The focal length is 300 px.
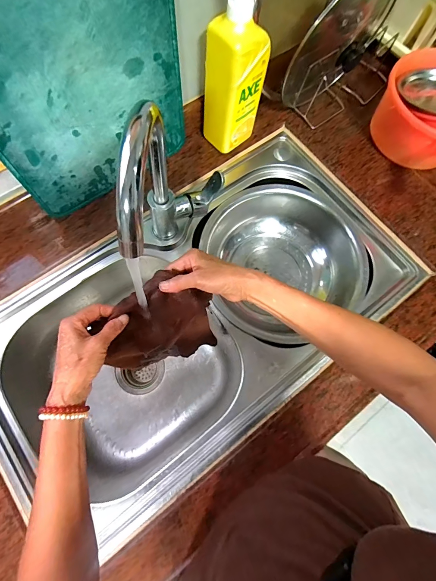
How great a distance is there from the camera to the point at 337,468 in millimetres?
420

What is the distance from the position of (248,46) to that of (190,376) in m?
0.622

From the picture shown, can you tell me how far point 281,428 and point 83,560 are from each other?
30.0 cm

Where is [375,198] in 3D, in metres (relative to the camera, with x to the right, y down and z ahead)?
(0.320, -0.188, 0.622)

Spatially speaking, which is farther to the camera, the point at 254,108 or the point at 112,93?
the point at 254,108

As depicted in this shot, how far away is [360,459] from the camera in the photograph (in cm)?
125.5

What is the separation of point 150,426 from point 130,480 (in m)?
0.134

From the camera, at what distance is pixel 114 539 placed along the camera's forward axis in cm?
43.5

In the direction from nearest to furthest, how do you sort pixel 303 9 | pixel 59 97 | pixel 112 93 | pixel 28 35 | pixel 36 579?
pixel 36 579 → pixel 28 35 → pixel 59 97 → pixel 112 93 → pixel 303 9

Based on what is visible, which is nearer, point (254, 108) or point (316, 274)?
point (254, 108)

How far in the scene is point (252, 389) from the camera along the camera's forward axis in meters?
0.518

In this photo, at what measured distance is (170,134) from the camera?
559 mm

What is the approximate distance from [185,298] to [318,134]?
19.74 inches

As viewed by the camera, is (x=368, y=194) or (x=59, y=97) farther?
(x=368, y=194)

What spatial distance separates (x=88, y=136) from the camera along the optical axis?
0.453m

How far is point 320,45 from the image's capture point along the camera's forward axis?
1.841ft

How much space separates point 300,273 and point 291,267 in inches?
0.94

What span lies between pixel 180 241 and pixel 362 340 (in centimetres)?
37.8

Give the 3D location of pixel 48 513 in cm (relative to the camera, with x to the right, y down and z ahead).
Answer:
(-15.2, 20.0, 27.0)

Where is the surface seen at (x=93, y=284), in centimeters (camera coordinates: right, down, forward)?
(-26.0, -1.2, 61.8)

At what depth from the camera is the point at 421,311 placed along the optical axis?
0.556 m

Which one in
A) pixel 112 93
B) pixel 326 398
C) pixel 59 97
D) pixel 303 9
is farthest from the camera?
pixel 303 9

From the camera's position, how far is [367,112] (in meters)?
0.734
